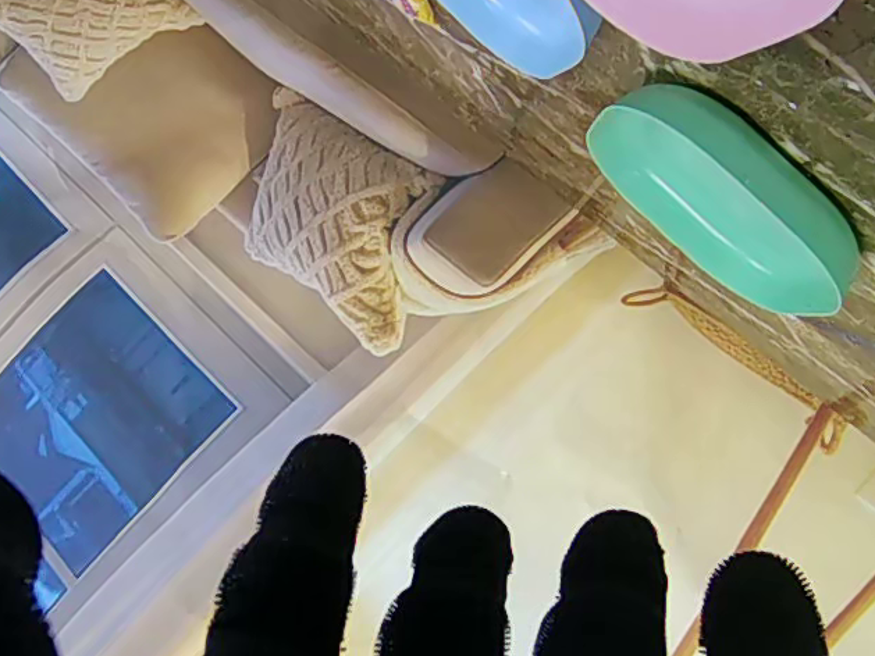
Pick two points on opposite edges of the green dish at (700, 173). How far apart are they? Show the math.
Real size: about 12.1 cm
Edge pixels: (619, 101), (842, 301)
Size in the image = sqrt((842 - 619)^2 + (301 - 101)^2) = 300 px
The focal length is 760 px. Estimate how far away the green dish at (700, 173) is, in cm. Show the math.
Distance = focal length * real size / size in the image = 760 * 12.1 / 300 = 30.7 cm
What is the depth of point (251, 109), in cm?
78.1
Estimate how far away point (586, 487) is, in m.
0.56
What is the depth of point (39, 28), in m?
0.80
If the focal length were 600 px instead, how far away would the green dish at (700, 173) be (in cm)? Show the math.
Distance = focal length * real size / size in the image = 600 * 12.1 / 300 = 24.2 cm
